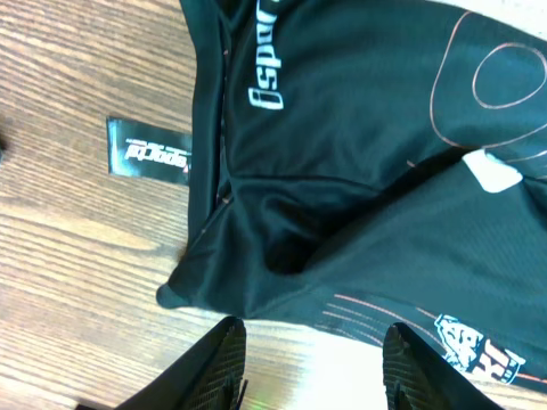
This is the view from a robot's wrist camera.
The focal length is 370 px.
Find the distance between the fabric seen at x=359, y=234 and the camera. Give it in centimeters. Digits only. 17.9
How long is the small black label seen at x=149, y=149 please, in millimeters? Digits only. 44
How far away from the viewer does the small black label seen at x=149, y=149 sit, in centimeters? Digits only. 19.0
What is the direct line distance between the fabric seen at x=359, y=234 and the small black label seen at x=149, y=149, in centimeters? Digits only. 11.5
